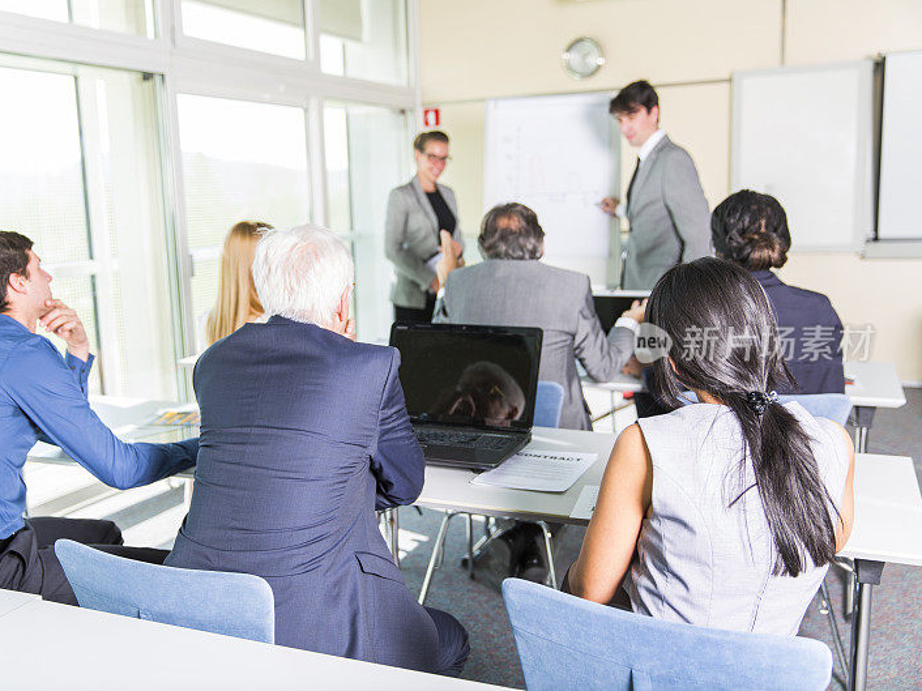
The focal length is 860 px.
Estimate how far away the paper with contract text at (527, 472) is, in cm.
218.8
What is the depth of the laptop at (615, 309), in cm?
339.6
